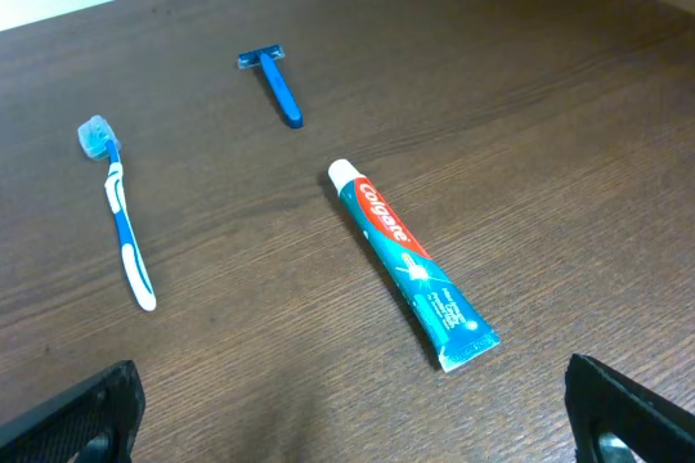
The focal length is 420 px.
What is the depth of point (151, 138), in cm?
33.3
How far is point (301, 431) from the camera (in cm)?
19.4
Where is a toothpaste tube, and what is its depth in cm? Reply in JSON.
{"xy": [461, 333], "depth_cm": 20.9}
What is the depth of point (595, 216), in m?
0.26
